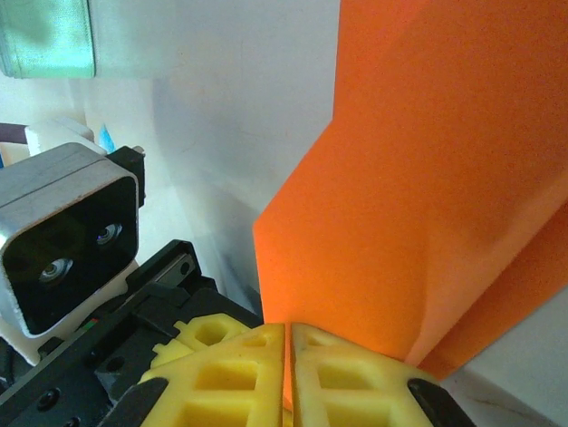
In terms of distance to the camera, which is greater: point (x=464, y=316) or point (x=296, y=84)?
point (x=296, y=84)
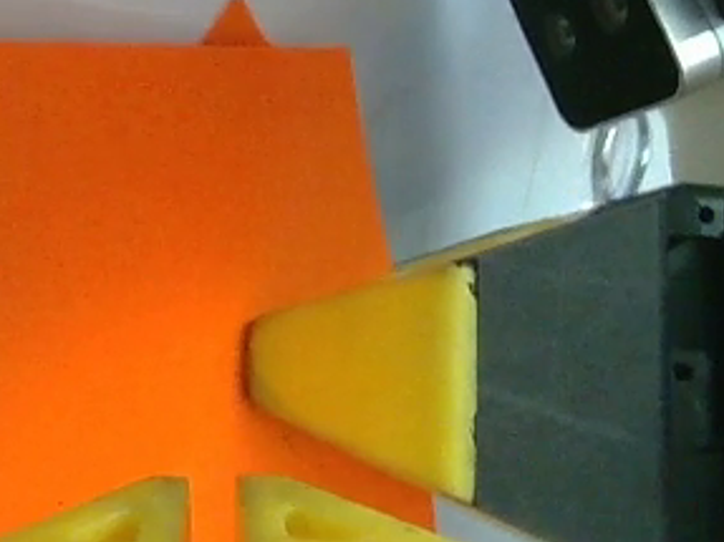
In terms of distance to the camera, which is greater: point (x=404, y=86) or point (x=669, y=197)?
point (x=404, y=86)
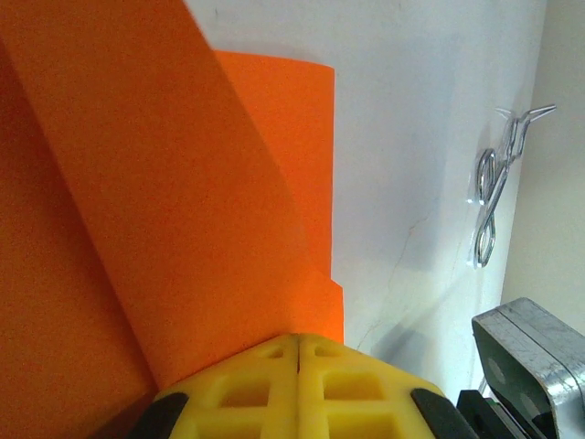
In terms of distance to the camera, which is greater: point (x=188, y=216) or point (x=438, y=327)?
point (x=438, y=327)
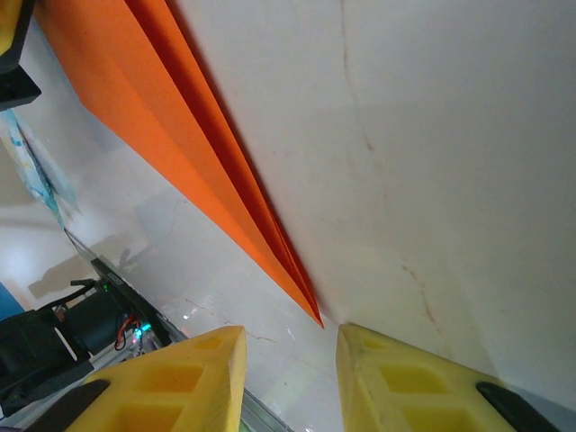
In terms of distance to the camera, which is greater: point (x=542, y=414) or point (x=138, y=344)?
point (x=138, y=344)
